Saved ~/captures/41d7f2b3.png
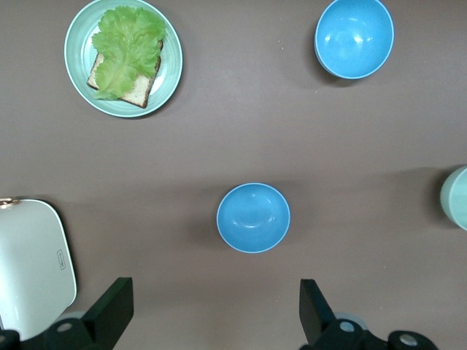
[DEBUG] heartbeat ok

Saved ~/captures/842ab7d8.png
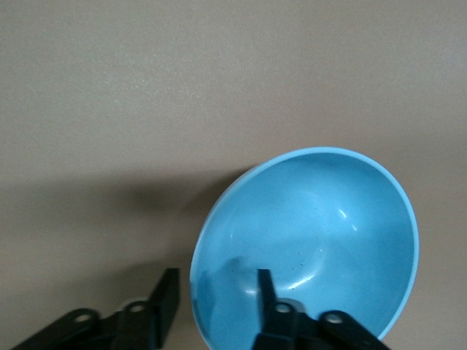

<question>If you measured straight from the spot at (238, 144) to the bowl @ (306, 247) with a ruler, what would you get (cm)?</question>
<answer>8.4 centimeters or so.</answer>
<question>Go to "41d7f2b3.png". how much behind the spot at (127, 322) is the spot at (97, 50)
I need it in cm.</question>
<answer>Close to 32.7 centimeters.</answer>
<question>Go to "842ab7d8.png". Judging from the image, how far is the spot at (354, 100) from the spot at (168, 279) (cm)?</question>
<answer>They're about 16.4 centimeters apart.</answer>
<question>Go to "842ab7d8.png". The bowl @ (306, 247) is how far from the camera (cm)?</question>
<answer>Roughly 19.3 centimeters.</answer>
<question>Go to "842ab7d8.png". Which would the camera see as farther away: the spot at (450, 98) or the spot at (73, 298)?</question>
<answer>The more distant is the spot at (450, 98).</answer>
